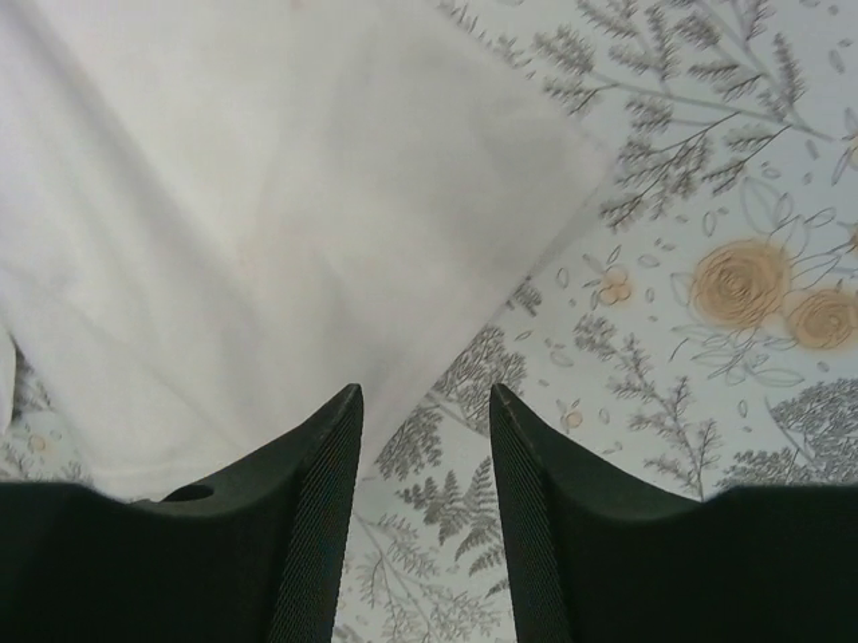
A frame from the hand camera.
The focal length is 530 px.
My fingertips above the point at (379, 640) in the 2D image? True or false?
True
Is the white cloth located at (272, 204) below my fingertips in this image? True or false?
False
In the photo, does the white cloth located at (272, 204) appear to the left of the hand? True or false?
True
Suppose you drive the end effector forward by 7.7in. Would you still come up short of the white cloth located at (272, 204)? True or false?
False
